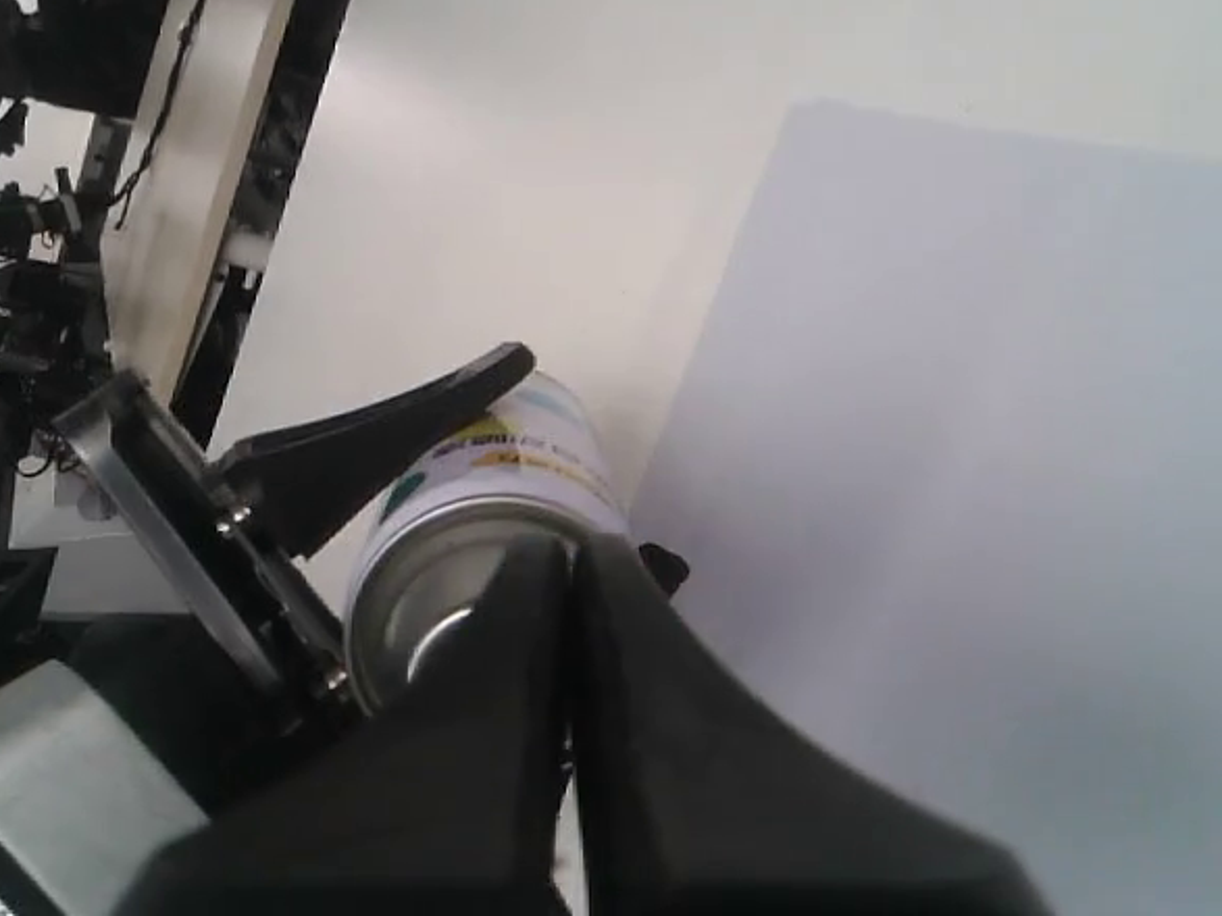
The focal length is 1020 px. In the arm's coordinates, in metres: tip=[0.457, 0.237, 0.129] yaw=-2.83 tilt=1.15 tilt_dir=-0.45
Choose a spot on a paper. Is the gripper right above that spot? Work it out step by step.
Paper: pixel (973, 459)
Spot straight below the gripper: (1213, 693)
Offset right in the image ≈ -0.045 m
Offset up in the image ≈ 0.055 m
Image right, in the arm's axes = (cos(yaw), sin(yaw)) = (cos(-2.83), sin(-2.83)) = (-0.952, -0.307)
Image up, in the arm's axes = (-sin(yaw), cos(yaw)) = (0.307, -0.952)
Move = offset right · image right + offset up · image up = -0.045 · (-0.952, -0.307) + 0.055 · (0.307, -0.952) = (0.060, -0.039) m
Target = tip + move = (0.457, 0.237) + (0.060, -0.039) = (0.517, 0.198) m
Length of the move = √(0.060² + (-0.039)²) = 0.072 m
Lined up (within 0.02 m)? 0.072 ≥ 0.02, so no
